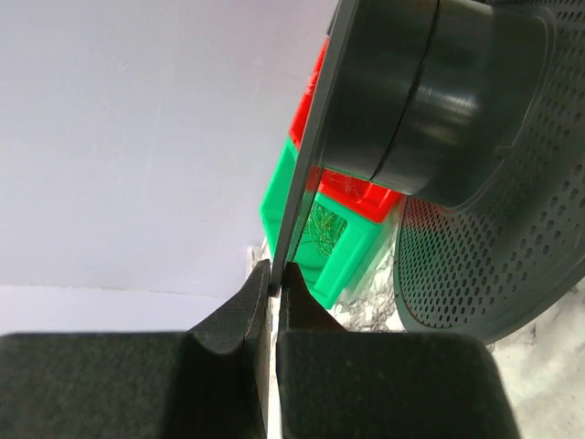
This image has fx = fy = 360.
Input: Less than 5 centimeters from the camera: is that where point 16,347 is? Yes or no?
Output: yes
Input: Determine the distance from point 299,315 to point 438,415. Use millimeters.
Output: 60 millimeters
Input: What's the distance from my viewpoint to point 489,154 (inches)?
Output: 4.8 inches
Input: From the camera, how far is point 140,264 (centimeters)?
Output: 73.0 centimeters
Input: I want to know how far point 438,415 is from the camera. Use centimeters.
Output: 2.9 centimeters
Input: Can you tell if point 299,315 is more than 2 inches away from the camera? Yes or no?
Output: yes
